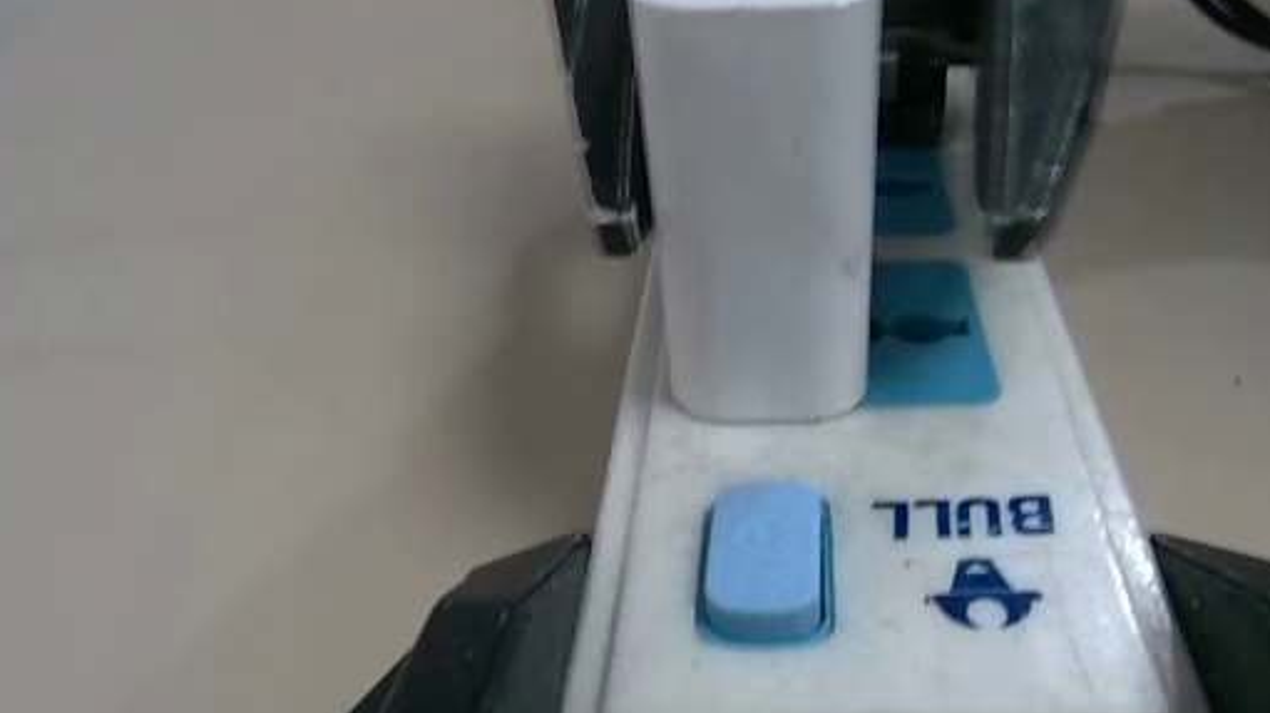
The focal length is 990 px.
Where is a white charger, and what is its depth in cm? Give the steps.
Pixel: (751, 175)
Edge pixels: (647, 160), (873, 160)
Size in the image = 873 - 647 = 226 px
True size ≈ 2.1 cm
Distance = focal length * true size / size in the image = 990 * 2.1 / 226 = 9.2 cm
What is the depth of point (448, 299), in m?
0.190
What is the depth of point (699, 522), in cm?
10.3
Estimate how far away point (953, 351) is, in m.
0.123
